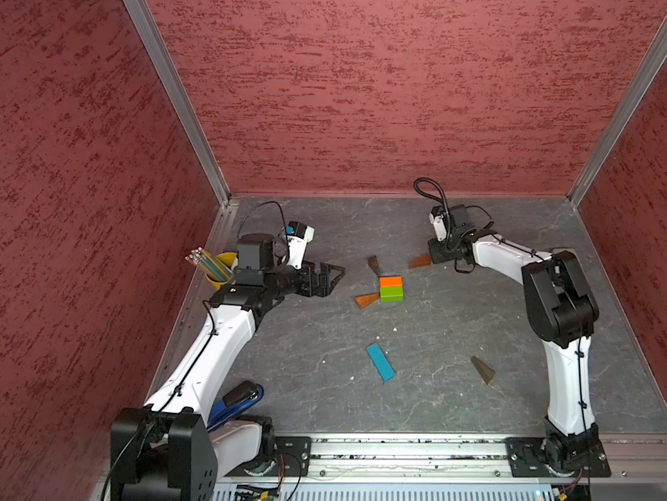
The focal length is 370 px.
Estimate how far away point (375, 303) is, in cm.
98.2
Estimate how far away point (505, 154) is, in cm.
112.4
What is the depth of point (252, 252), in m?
0.630
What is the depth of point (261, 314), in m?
0.617
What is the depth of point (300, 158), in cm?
114.0
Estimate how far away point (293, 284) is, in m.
0.714
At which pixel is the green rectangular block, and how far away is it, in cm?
(386, 294), 96.8 cm
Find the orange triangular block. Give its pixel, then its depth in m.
(363, 301), 0.960 m
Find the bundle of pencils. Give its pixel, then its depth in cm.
(213, 265), 89.1 cm
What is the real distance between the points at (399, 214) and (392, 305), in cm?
33.4
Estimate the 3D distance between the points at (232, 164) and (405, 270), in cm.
64.5
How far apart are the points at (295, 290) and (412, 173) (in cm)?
61.1
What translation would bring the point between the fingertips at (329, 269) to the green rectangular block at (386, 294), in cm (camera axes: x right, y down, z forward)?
13.1, 7.9, 14.3
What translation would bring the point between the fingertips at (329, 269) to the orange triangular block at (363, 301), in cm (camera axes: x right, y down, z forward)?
6.9, 9.8, 13.5
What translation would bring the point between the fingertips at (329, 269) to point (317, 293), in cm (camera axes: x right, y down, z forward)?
-1.0, 3.9, -8.7
